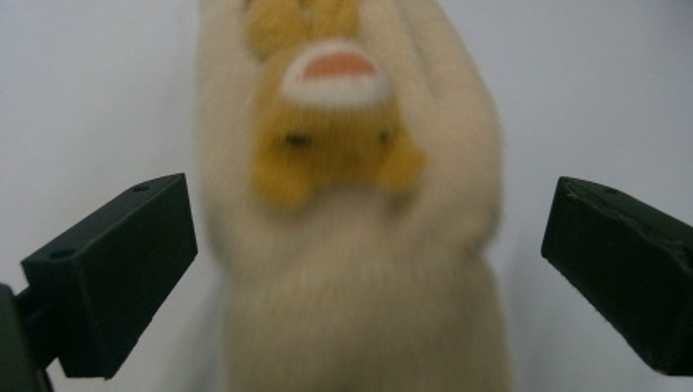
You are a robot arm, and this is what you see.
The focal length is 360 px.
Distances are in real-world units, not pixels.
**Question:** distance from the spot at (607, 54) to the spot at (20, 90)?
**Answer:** 26.5 cm

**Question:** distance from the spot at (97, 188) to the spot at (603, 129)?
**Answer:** 21.3 cm

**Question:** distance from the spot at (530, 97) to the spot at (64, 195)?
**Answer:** 19.7 cm

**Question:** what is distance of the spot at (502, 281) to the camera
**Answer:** 13.4 cm

